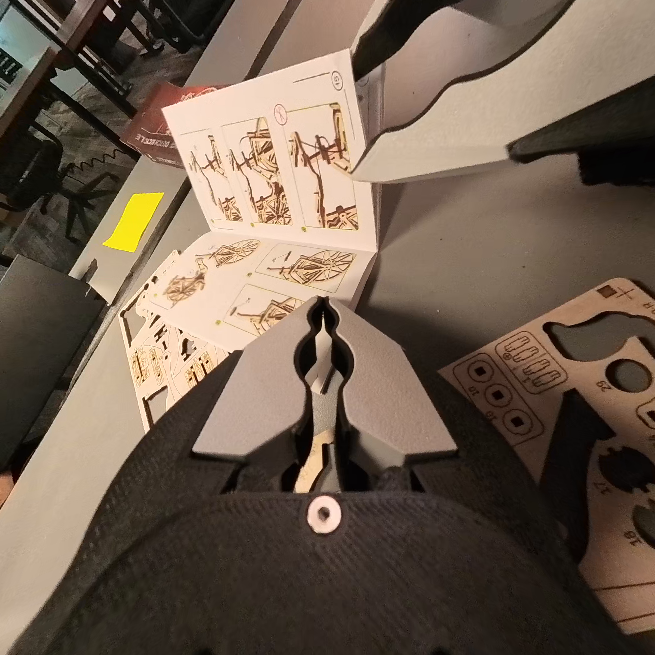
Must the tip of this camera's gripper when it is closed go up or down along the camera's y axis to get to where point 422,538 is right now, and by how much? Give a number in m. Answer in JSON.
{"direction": "down", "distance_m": 0.051}

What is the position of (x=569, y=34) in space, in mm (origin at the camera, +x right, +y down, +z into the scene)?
(53, -64, 60)

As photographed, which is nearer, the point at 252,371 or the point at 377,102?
the point at 252,371

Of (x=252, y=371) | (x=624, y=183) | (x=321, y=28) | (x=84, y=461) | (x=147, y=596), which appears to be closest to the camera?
(x=147, y=596)

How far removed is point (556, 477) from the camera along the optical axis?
0.319 ft

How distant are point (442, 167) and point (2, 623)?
42.2 centimetres

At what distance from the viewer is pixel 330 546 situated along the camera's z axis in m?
0.05

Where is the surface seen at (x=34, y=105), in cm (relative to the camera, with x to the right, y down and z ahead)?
(-156.8, -119.1, 147.3)

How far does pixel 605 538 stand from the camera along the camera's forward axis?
3.46 inches

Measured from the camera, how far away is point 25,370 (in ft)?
1.07

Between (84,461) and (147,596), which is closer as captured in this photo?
(147,596)

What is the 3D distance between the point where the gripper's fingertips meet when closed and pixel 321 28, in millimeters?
297

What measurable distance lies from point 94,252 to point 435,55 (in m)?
0.42

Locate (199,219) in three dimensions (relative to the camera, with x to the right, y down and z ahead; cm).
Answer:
(-12.3, -10.4, 26.4)

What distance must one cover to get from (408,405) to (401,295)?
0.270 ft

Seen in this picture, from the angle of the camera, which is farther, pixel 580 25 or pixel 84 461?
pixel 84 461

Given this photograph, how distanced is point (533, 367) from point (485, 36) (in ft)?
0.69

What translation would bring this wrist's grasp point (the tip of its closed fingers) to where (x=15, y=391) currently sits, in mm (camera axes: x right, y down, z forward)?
(-372, 91, 175)

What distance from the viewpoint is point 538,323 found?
11.4 centimetres

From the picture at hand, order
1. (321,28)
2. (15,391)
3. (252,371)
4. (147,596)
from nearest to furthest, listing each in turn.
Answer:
(147,596), (252,371), (321,28), (15,391)

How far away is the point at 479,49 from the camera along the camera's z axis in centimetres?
17.3

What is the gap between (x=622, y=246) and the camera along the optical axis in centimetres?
11.0

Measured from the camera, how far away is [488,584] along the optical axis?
4.2cm

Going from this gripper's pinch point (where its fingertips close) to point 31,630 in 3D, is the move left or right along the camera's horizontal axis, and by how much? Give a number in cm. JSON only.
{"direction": "left", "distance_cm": 4.5}

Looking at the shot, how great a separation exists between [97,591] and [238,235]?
0.21m

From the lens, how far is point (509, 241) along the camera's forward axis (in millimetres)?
130

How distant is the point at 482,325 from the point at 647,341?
5.2 centimetres
